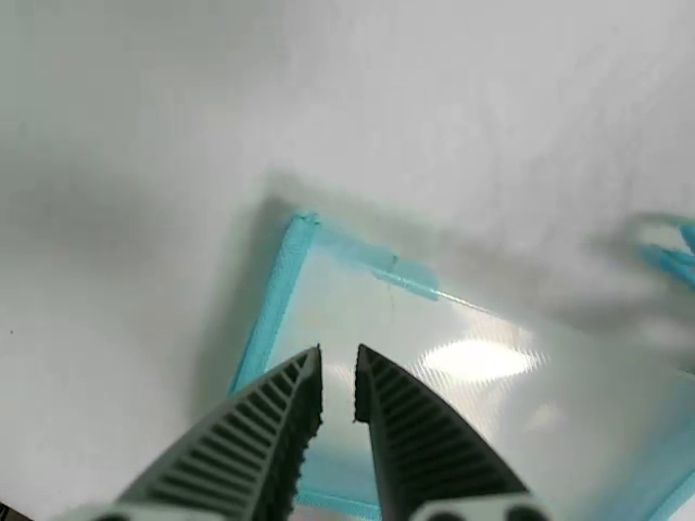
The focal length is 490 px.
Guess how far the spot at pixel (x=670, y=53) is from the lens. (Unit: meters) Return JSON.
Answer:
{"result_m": 0.188}
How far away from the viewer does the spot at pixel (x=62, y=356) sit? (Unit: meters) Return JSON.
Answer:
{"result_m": 0.241}
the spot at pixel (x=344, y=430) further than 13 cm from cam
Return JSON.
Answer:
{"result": true}
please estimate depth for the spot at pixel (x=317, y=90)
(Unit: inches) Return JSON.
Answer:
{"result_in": 7.8}
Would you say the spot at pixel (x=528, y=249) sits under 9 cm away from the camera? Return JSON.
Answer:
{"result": false}
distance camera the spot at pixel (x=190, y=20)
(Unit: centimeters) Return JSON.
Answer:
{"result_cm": 19.1}
